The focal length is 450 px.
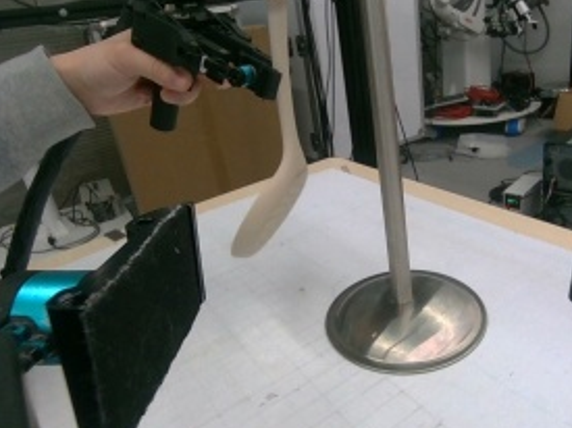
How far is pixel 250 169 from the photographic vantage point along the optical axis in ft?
7.681

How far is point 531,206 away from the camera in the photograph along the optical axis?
5.912 feet

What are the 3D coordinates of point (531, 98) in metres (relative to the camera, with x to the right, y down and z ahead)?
(1.805, -0.850, 3.121)

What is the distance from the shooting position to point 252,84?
0.348m

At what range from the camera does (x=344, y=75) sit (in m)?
1.600

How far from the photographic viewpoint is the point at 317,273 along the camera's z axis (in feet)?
1.682

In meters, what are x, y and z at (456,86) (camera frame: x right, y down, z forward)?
(1.283, -0.962, 3.257)

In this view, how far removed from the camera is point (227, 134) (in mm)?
2237

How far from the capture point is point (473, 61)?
10.330 feet

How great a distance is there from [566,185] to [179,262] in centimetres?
188.0

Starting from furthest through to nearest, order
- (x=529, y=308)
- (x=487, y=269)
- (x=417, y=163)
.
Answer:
(x=417, y=163) > (x=487, y=269) > (x=529, y=308)

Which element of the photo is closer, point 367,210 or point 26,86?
point 26,86

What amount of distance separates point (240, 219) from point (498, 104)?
9.719ft

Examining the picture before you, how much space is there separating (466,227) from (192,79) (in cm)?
36.4

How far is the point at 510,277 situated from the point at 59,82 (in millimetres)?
445

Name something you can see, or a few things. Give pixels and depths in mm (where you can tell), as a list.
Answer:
- spoon (277, 185)
- stand (387, 115): 331 mm

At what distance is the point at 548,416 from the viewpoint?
287 mm

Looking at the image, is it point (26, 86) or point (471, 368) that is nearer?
point (471, 368)
